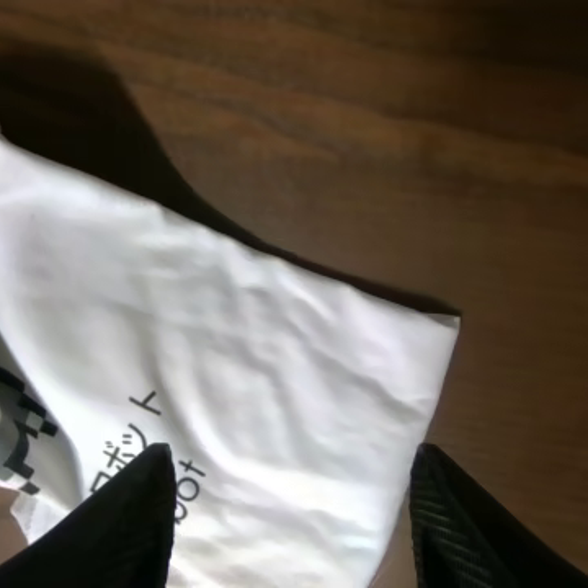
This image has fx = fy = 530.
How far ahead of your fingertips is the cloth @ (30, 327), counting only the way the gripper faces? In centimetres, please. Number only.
13.2
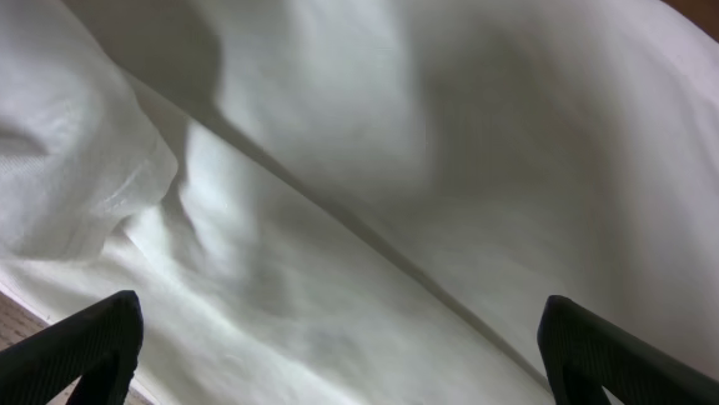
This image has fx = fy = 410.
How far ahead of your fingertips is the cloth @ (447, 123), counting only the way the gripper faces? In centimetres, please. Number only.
10.9
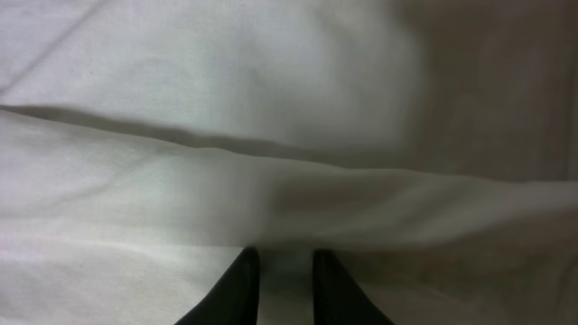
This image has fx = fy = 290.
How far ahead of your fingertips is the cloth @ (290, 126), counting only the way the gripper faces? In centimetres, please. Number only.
2.4
